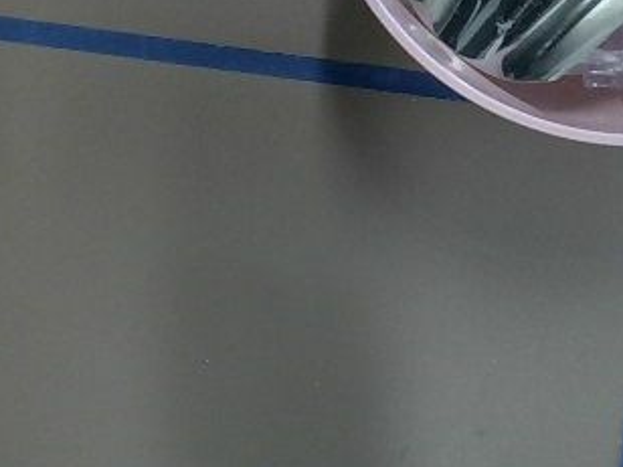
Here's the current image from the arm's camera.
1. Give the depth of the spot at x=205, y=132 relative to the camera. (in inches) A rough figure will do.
16in
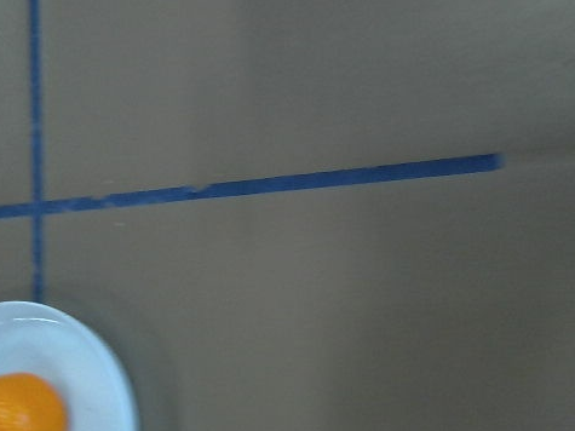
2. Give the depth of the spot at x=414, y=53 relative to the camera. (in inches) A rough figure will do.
13in
